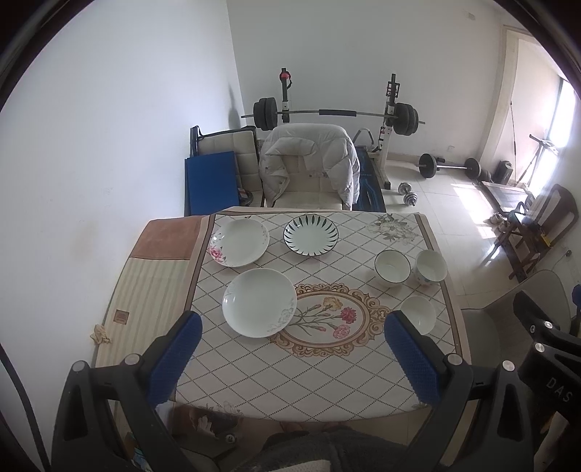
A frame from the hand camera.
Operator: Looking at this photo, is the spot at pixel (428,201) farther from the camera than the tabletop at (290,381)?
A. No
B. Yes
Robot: B.
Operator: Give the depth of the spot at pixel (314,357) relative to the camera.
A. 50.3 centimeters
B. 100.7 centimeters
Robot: A.
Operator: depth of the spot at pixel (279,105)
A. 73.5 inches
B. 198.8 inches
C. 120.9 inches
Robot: A.
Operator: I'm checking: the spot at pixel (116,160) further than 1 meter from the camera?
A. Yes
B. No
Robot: B.
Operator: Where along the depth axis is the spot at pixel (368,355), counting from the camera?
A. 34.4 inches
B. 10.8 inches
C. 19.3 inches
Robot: C.
